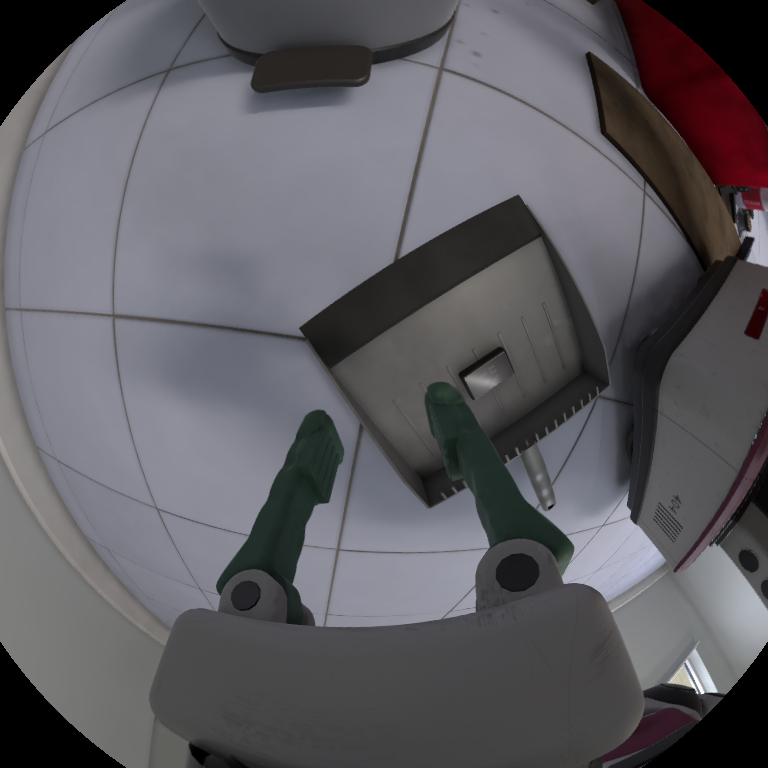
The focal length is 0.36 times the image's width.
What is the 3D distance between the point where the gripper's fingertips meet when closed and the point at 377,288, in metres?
0.135

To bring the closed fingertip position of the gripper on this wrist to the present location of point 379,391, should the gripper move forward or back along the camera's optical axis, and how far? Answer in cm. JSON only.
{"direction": "forward", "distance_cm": 12.5}

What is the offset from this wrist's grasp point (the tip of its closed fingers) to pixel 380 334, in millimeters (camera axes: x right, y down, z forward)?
(-2, -62, 104)

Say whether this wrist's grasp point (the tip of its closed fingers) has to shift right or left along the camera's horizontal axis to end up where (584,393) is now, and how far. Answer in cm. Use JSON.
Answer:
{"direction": "right", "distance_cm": 22.2}

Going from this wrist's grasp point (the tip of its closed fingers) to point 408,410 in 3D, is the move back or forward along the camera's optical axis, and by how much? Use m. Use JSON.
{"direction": "forward", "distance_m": 0.137}

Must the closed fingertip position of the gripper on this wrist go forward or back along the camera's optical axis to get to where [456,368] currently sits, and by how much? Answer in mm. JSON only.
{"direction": "forward", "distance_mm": 124}

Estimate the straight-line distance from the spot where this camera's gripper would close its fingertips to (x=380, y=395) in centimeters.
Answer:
12.7

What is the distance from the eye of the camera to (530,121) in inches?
6.47

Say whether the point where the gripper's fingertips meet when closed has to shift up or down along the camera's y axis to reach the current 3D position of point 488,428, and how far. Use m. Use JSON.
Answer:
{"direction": "down", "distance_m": 0.030}

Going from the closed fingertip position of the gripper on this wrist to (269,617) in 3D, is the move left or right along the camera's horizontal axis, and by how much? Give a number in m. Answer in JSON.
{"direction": "left", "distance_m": 0.025}

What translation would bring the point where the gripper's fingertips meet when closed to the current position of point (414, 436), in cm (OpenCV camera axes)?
(3.3, 3.5, 15.0)

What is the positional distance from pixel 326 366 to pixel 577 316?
0.844 ft

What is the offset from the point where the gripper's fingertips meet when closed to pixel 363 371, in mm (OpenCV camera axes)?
(-18, -31, 116)

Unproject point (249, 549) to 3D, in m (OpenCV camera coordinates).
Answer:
(-0.040, 0.050, 0.067)

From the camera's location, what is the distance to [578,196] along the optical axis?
0.651 ft

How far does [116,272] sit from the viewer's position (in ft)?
0.597

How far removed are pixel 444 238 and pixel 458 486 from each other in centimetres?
24.0

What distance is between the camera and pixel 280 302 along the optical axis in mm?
223

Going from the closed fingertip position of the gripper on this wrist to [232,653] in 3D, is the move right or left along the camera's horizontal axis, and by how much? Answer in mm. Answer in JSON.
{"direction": "left", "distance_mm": 26}

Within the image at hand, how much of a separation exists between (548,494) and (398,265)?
0.984 feet
